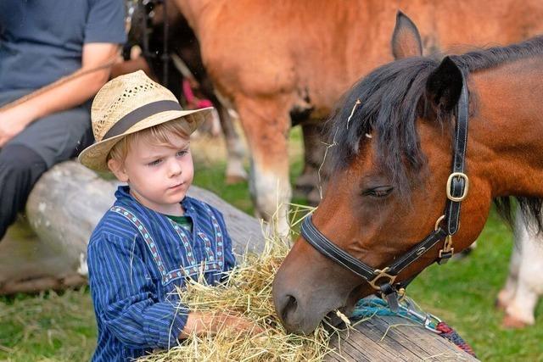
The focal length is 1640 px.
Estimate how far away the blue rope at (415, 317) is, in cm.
499.2
